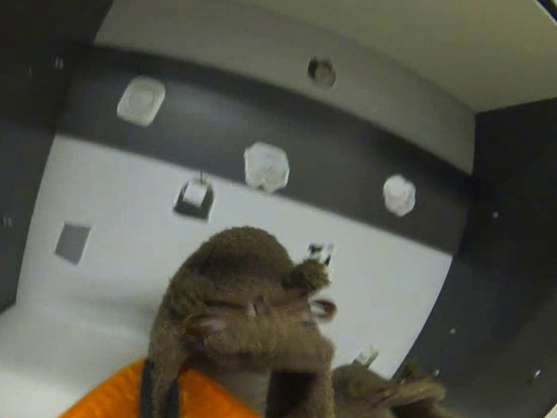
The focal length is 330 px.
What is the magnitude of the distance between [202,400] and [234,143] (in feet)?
0.806

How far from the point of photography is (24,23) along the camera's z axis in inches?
4.95

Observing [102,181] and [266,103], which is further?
[266,103]

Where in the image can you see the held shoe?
(242,314)

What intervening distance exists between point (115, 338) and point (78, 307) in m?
0.053

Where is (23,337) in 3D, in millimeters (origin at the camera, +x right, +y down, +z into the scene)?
(-212, 133, 195)

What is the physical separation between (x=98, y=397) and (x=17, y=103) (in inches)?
8.53

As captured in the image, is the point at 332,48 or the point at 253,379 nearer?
the point at 253,379

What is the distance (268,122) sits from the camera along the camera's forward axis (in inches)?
11.85

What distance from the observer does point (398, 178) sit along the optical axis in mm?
341

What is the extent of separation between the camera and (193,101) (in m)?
0.281

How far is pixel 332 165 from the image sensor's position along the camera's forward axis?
319mm

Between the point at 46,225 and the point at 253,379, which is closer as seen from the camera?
the point at 253,379

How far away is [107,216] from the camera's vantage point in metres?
0.264

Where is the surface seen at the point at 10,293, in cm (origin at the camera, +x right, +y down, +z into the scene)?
(-25.4, 9.6, 22.4)

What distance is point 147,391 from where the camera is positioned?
3.68 inches

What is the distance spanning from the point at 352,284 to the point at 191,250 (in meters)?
0.175

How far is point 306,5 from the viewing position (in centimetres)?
28.5
